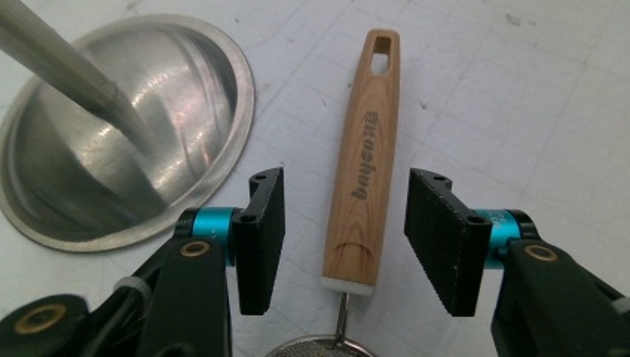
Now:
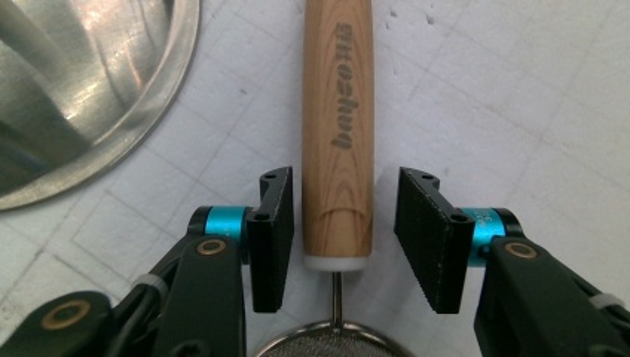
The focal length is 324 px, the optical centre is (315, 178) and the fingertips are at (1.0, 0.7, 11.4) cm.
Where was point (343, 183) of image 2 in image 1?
[356, 224]
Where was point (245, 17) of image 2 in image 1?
[286, 111]
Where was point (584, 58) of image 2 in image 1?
[553, 129]
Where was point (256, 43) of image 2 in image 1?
[293, 129]
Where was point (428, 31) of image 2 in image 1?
[422, 115]
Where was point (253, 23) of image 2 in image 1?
[291, 114]
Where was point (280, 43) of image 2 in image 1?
[309, 128]
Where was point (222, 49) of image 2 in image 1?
[268, 134]
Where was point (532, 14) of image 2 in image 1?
[505, 98]
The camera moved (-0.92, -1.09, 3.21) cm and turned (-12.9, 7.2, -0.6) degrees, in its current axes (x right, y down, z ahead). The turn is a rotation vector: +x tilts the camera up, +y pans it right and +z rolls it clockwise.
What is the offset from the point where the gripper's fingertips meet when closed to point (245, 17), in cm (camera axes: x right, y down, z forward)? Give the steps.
Match in image 1: (286, 111)
Lens distortion: small, but there's too little parallax to triangulate reliably
Depth by eye ≈ 12.1 cm
Right of the camera = (x - centre x) × depth / focal length = (245 - 315) × 12.1 / 324 = -2.6 cm
Down from the camera = (y - centre y) × depth / focal length = (17 - 178) × 12.1 / 324 = -6.0 cm
From the fingertips = (right, down, depth) - fingertips = (-2.6, -6.0, 12.1) - (1.0, 0.7, 11.4) = (-3.6, -6.7, 0.7) cm
Would the fingertips close on that exact spot? no
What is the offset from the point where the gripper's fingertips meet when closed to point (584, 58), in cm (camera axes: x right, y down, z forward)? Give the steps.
Match in image 1: (553, 129)
Lens distortion: small
Without the rotation = (553, 129) rotated by (12.9, -7.2, 0.6) degrees = (508, 60)
Parallax in x = 508 - 584 = -76 px
Pixels from centre = 508 - 315 = 193 px
Depth = (focal length × move right - pixels from centre × move ahead) / parallax = (324 × (-0.92) - 193 × 3.21) / (-76) = (-298.08 - 619.53) / (-76) = -917.61 / (-76) = 12.1 cm
Right of the camera ≈ 10.2 cm
Down from the camera ≈ -4.5 cm
From the fingertips = (right, down, depth) - fingertips = (10.2, -4.5, 12.1) - (1.0, 0.7, 11.4) = (9.2, -5.2, 0.7) cm
Would the fingertips close on that exact spot? no
